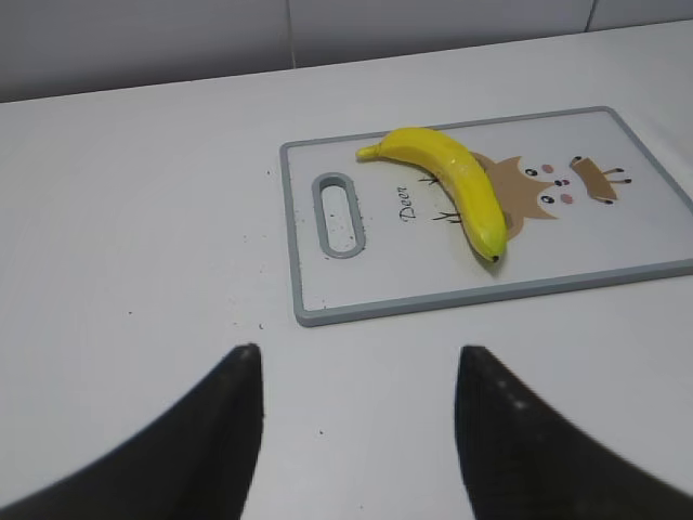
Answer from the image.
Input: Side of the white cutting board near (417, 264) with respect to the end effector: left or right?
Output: right
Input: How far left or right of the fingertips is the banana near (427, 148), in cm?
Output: 7.1 centimetres right
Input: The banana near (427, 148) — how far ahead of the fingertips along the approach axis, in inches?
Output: 16.0 inches
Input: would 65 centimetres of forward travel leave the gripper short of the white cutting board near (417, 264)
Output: no
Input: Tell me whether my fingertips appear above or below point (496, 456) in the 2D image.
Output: above
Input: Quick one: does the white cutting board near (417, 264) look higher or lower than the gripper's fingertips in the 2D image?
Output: higher
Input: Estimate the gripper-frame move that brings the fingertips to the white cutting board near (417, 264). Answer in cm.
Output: 5.4 centimetres right, 10.2 centimetres down, 31.0 centimetres forward
